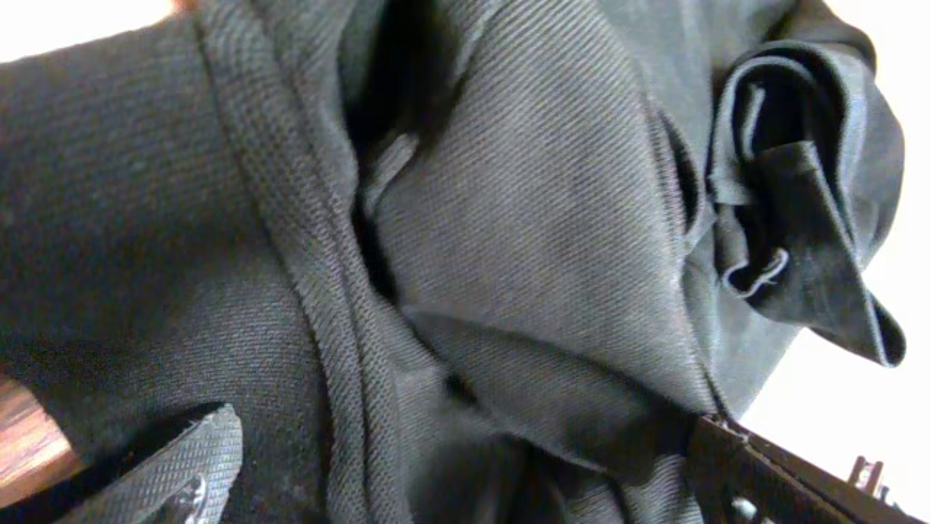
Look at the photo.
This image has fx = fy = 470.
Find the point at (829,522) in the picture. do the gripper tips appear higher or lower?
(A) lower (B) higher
B
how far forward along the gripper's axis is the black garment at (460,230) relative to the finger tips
1.2 centimeters
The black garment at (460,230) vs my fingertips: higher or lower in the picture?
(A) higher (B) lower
A
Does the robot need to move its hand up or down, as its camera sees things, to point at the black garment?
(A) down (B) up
B
